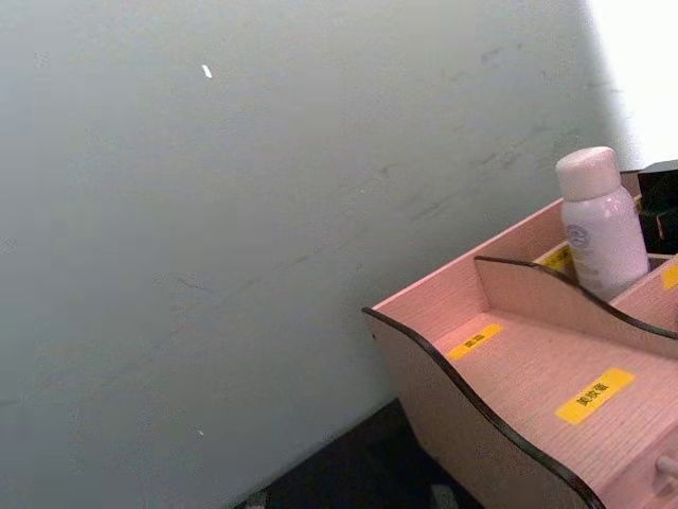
camera proximity the surface at <73, 335> vs the surface at <357, 444>: the surface at <73, 335>
deeper object, the surface at <378, 116> vs the surface at <521, 167>: the surface at <521, 167>
front-most of the surface at <507, 98>, the surface at <529, 420>: the surface at <529, 420>
depth at the surface at <322, 287>: 40.7 cm
the surface at <322, 287>–the surface at <521, 167> distance: 25.8 cm
